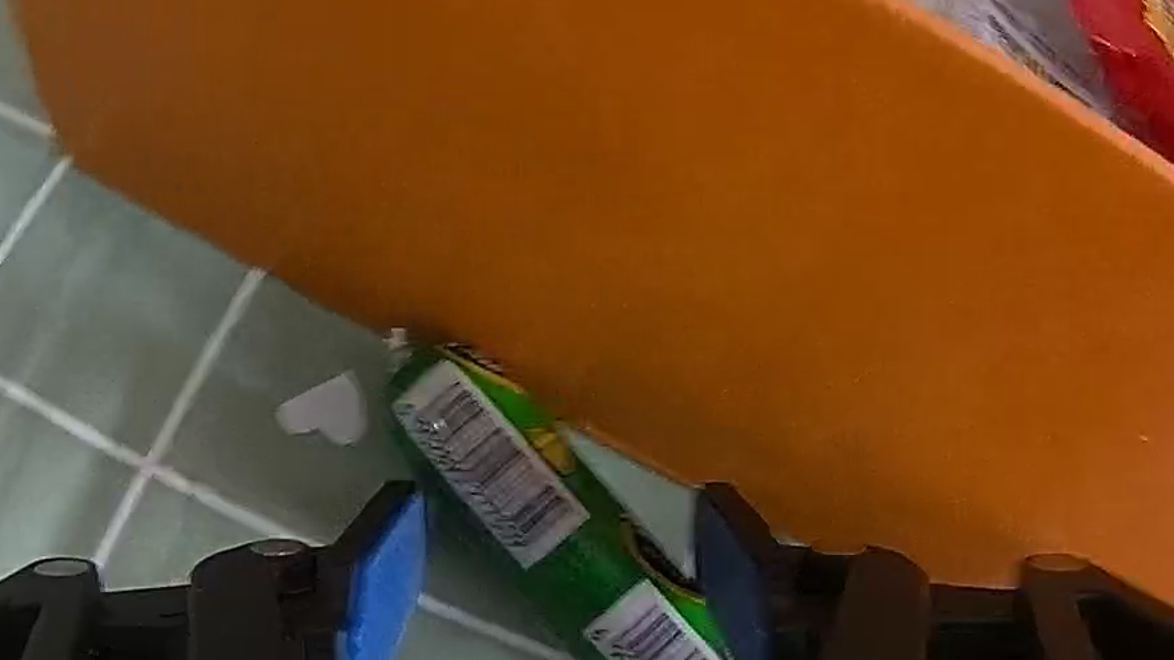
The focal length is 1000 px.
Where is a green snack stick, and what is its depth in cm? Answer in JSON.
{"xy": [493, 455], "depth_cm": 15.9}
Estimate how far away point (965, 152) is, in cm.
8.9
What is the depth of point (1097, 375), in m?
0.105
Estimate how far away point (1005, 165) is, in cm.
8.8
